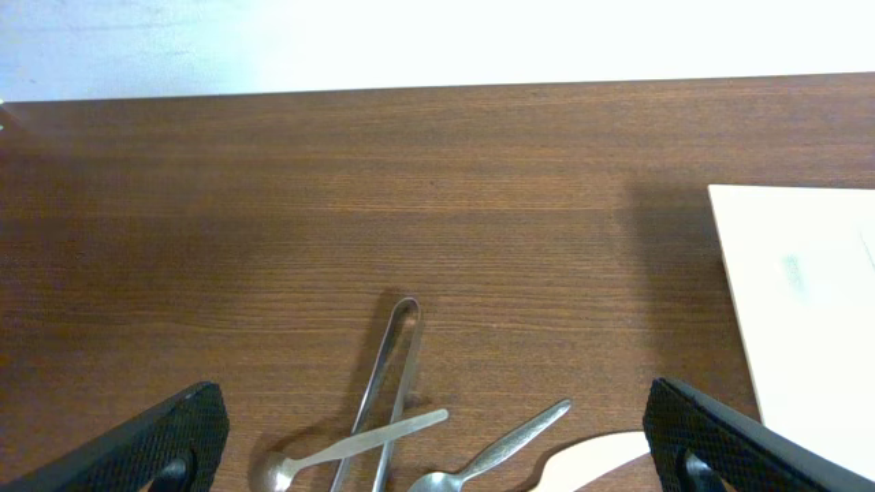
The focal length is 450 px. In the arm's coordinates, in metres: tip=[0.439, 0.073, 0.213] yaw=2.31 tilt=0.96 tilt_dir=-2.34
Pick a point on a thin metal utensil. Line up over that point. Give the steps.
Thin metal utensil: pixel (408, 302)
Going straight down, the gripper lands at: (462, 461)
Offset right in the image ≈ -0.040 m
Offset up in the image ≈ 0.110 m
Image right, in the arm's axes = (cos(yaw), sin(yaw)) = (cos(2.31), sin(2.31)) = (-0.674, 0.739)
Image up, in the arm's axes = (-sin(yaw), cos(yaw)) = (-0.739, -0.674)
Move = offset right × image right + offset up × image up = -0.040 × (-0.674, 0.739) + 0.110 × (-0.739, -0.674) = (-0.054, -0.104) m
Target = tip + move = (0.439, 0.073) + (-0.054, -0.104) = (0.385, -0.031) m
Distance to move = √((-0.054)² + (-0.104)²) = 0.117 m
Lined up already (within 0.02 m)? 0.117 ≥ 0.02, so no
